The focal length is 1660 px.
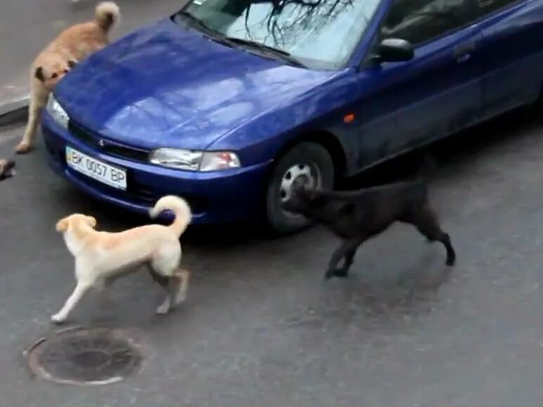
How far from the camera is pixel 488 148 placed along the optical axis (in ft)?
36.6

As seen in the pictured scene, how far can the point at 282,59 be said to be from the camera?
33.1ft

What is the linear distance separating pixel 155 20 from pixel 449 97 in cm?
336

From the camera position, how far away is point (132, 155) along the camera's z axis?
374 inches

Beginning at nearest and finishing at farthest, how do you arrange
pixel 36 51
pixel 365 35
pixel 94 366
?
pixel 94 366, pixel 365 35, pixel 36 51

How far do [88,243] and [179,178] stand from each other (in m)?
0.83

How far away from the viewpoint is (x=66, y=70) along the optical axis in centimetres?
1068

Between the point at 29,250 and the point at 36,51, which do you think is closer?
the point at 29,250

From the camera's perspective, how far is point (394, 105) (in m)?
10.2

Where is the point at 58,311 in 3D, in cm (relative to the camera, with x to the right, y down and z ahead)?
(-115, 58, 903)

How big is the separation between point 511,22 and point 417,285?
2292 millimetres

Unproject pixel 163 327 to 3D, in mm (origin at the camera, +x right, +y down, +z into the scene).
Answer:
(-578, 660, 8913)

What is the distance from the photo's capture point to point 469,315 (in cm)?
905

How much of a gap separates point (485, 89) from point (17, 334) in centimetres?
363

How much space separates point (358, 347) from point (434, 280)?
0.91 metres

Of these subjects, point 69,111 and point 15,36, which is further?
point 15,36

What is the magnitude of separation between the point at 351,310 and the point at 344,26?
1.99 m

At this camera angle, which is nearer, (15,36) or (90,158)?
(90,158)

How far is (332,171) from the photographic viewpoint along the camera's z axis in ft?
32.7

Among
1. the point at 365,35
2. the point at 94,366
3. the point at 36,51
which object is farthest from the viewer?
the point at 36,51

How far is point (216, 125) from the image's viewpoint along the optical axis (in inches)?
372

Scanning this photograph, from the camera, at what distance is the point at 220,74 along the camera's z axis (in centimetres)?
996

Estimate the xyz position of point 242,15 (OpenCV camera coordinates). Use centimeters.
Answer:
(-18, -120, 1059)
